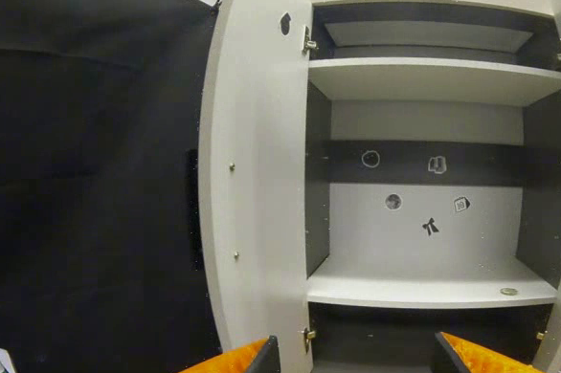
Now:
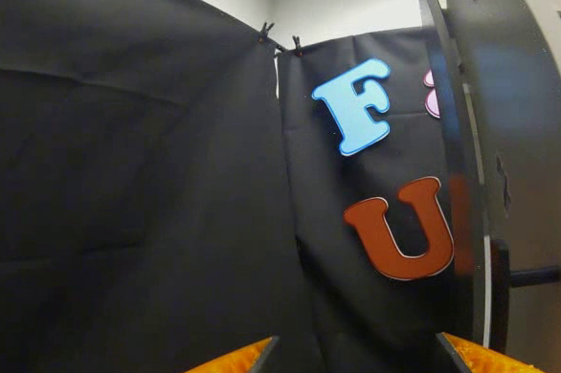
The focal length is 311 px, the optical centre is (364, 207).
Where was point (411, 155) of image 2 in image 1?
hidden
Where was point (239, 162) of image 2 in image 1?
[177, 113]
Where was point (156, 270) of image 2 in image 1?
[103, 193]
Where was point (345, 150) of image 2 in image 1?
hidden
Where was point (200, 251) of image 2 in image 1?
[137, 180]
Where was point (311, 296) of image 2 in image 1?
hidden
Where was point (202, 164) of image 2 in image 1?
[147, 114]
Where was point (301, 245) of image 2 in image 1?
hidden
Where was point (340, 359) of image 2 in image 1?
hidden
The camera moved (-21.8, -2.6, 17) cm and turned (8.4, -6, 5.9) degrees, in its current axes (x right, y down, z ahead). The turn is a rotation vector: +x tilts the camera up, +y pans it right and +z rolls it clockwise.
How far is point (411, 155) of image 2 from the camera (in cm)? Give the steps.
Match in image 1: hidden, so can't triangulate
Estimated depth ≈ 95.1 cm
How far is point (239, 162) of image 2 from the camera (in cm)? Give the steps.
Match in image 1: (177, 113)
Lens distortion: too large to triangulate
Estimated depth ≈ 79.2 cm
